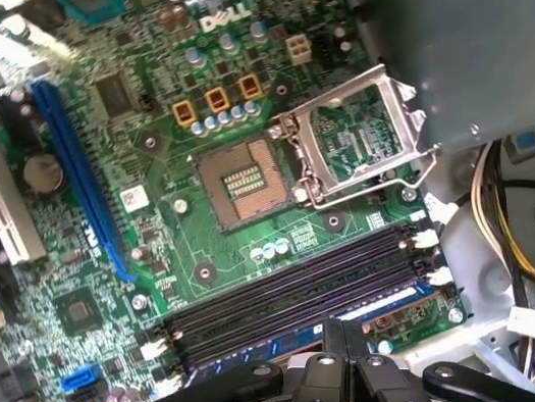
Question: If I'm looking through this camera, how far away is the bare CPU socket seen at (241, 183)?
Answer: The camera is 0.216 metres from the bare CPU socket seen at (241, 183).

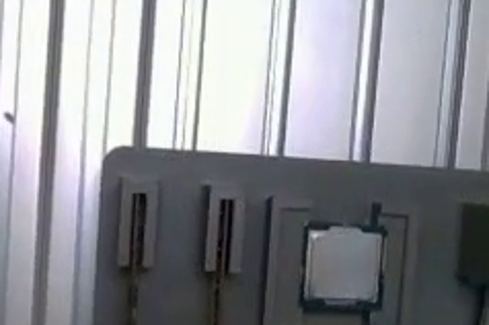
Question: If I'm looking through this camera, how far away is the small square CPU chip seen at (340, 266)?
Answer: The camera is 0.348 metres from the small square CPU chip seen at (340, 266).

